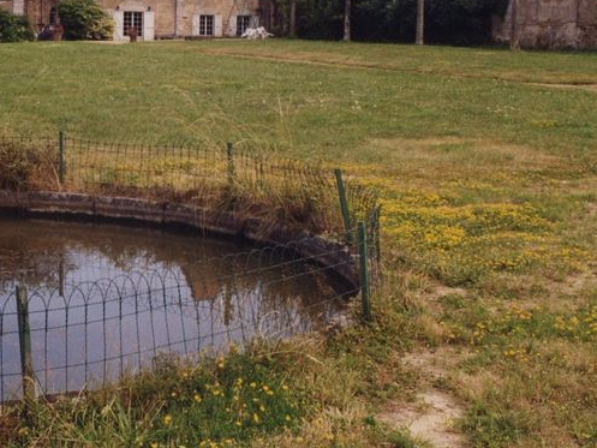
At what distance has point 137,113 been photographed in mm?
17490

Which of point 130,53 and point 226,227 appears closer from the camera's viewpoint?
point 226,227

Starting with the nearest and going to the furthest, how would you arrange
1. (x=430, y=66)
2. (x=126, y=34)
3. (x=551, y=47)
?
(x=430, y=66) < (x=551, y=47) < (x=126, y=34)

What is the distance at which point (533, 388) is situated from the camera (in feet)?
18.4

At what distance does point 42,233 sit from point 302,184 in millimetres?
2766

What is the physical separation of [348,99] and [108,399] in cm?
1551

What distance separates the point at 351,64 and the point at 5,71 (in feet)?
33.8

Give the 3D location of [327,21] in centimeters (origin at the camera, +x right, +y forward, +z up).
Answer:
(126, 4174, 884)

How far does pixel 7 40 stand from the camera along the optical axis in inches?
1582

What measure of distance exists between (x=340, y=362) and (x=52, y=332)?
88.5 inches

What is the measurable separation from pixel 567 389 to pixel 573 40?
94.3 ft

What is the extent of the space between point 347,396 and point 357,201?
4.67 m

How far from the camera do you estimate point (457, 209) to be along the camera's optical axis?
10.1 metres

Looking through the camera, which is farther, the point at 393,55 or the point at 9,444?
the point at 393,55

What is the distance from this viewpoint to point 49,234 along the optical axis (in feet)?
32.2

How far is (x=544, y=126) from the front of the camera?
16172 mm

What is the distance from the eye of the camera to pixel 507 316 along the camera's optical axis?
22.5 feet

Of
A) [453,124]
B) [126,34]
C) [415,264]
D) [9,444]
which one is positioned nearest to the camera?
[9,444]

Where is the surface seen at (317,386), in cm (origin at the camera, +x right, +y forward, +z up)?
(10, 545, -90)

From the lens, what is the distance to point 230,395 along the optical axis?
5.31 m

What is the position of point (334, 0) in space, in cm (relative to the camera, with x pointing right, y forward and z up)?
(154, 4085, 953)

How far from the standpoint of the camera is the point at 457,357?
614 centimetres
